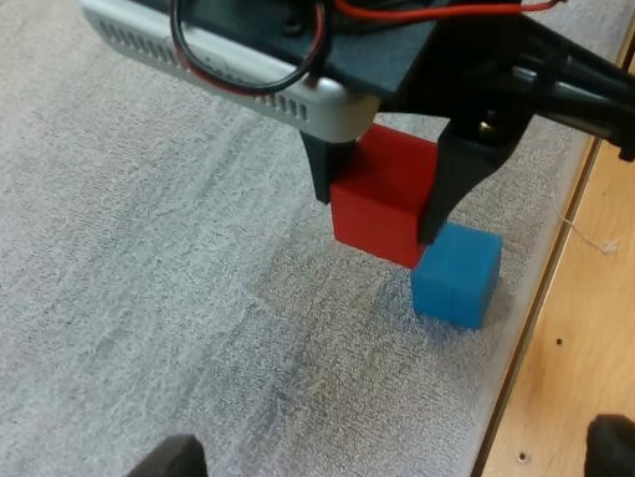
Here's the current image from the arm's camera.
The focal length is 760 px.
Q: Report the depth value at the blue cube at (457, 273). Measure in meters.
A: 0.365 meters.
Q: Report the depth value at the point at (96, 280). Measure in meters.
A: 0.457 meters.
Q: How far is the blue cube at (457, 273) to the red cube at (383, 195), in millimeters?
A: 110 millimeters.
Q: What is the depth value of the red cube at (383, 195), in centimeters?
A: 27.0 centimeters.
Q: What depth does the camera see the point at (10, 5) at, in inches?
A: 24.2 inches.
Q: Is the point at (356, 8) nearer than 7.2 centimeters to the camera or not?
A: No.
